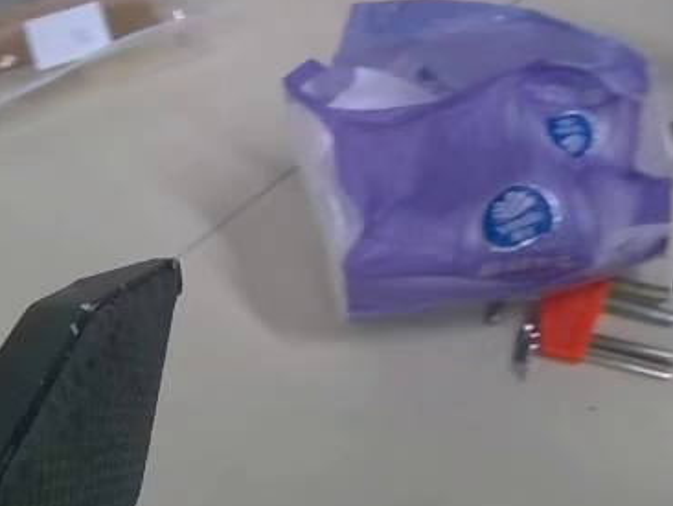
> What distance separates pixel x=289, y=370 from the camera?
25.0 centimetres.
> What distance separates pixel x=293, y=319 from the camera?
26.4 centimetres.
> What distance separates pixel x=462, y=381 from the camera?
24.2 centimetres.
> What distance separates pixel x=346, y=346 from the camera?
25.4 centimetres.
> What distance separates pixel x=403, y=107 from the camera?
25.0 centimetres.
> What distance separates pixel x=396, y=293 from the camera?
24.4 centimetres.
